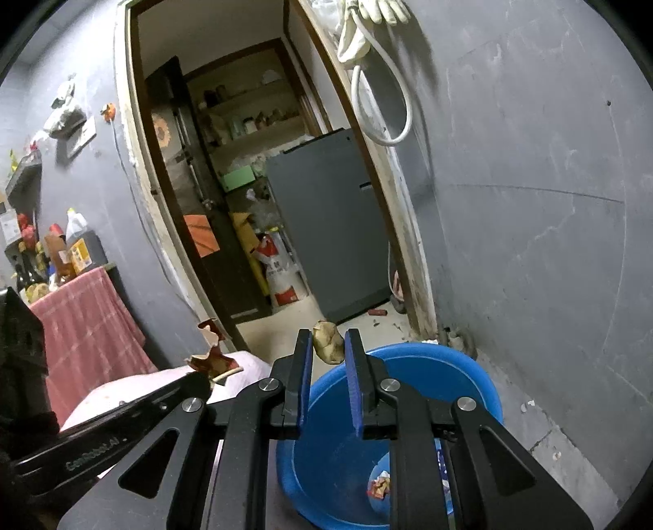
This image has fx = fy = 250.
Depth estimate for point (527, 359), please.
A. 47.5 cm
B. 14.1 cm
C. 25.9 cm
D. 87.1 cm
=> A. 47.5 cm
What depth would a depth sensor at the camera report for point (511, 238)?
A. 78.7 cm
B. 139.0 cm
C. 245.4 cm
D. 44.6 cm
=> D. 44.6 cm
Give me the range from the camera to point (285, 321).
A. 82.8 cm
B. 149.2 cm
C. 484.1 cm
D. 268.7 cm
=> B. 149.2 cm
